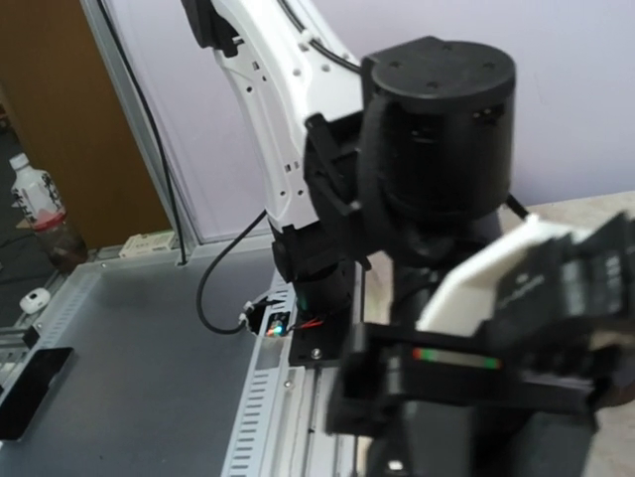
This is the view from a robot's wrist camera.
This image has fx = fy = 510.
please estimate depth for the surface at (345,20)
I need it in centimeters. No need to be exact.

It's 64 centimeters away.

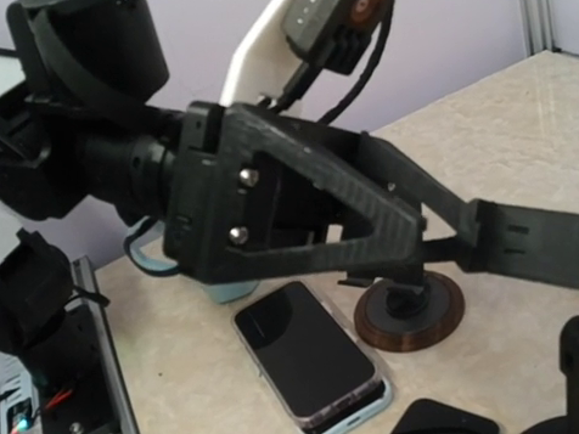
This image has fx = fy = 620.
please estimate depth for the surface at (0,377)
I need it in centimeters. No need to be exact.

It's 61 centimeters away.

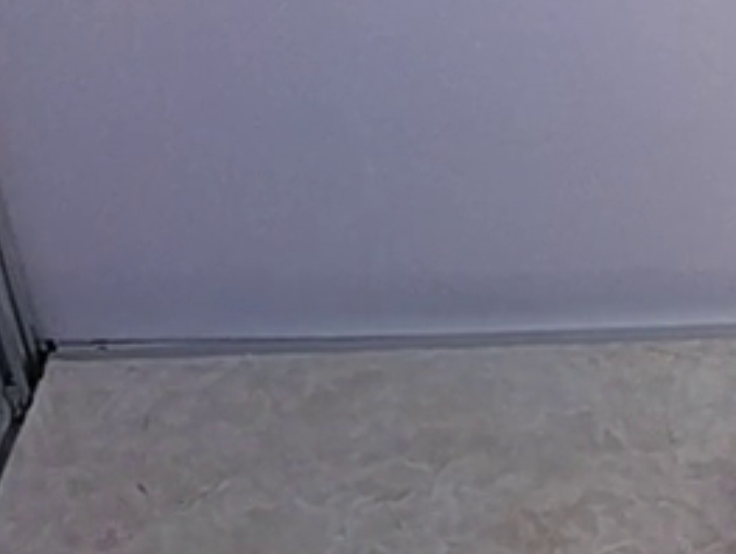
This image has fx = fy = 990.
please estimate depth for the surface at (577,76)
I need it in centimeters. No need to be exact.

It's 56 centimeters away.

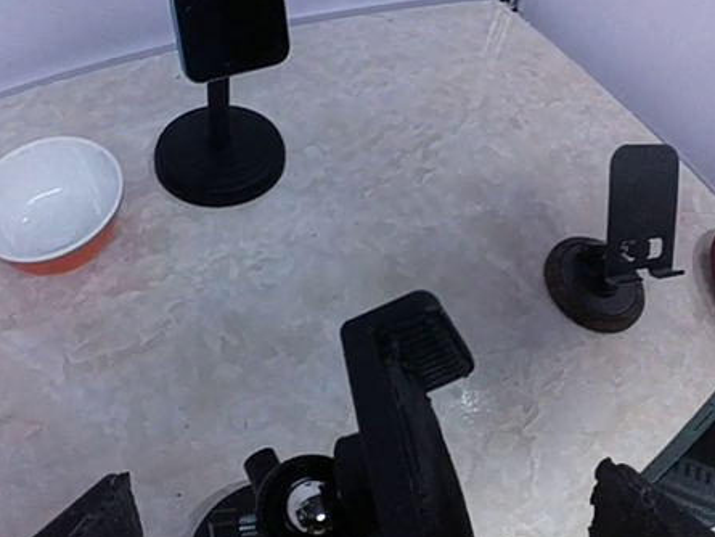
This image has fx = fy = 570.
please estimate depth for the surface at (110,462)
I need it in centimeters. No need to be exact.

It's 31 centimeters away.

